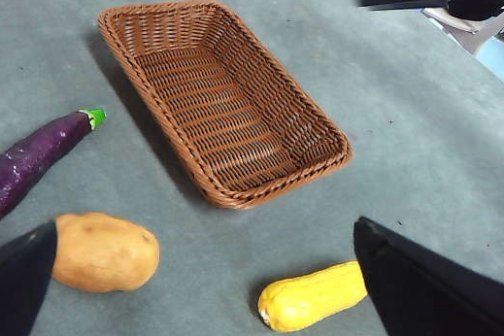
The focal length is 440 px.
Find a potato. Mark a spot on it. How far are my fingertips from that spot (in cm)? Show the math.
Where the fingertips would meet: at (207, 233), depth ≈ 13.3 cm
Potato: at (108, 252), depth ≈ 33.4 cm
Forward = object depth - fingertip depth = 33.4 - 13.3 = 20.1 cm
Right of the fingertips ≈ -7.5 cm
Down from the fingertips ≈ 5.5 cm
Distance = √(forward² + right² + down²) = √(20.1² + (-7.5)² + 5.5²) = 22.1 cm
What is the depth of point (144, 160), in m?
0.47
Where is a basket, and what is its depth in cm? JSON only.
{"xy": [249, 134], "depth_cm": 53.1}
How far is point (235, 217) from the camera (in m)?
0.46
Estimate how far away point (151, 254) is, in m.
0.36
